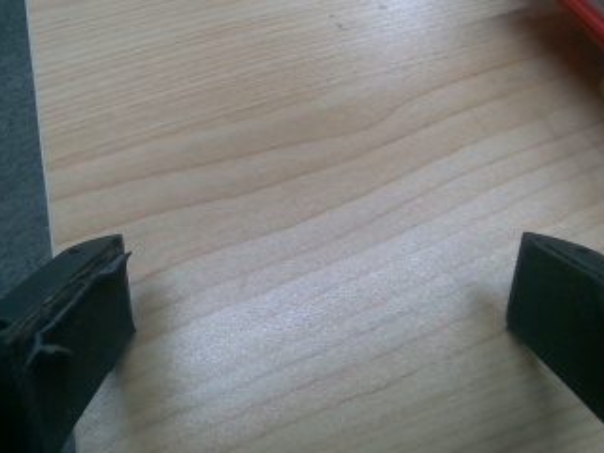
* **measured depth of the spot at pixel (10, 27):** 1.014 metres
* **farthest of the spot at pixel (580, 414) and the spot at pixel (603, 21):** the spot at pixel (603, 21)
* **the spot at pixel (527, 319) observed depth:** 0.085 metres
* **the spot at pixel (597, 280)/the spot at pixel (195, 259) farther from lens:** the spot at pixel (195, 259)
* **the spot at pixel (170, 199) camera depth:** 0.114 metres
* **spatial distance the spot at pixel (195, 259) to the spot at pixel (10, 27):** 1.283 metres
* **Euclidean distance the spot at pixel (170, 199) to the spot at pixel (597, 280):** 0.097 metres
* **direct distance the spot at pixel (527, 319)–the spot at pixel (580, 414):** 0.029 metres
